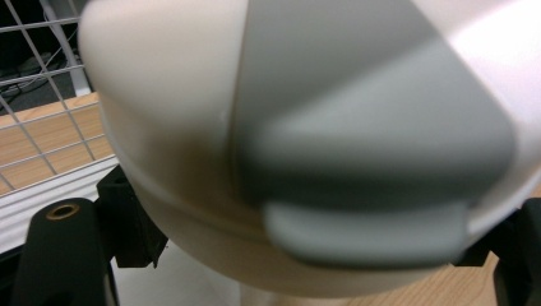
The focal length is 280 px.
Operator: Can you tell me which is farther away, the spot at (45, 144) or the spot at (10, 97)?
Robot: spot at (10, 97)
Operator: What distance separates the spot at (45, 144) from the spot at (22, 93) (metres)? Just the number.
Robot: 1.69
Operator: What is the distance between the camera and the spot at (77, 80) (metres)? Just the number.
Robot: 1.41
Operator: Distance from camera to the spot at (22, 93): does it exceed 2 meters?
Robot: no
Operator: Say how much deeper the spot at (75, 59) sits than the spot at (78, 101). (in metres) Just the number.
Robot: 1.21
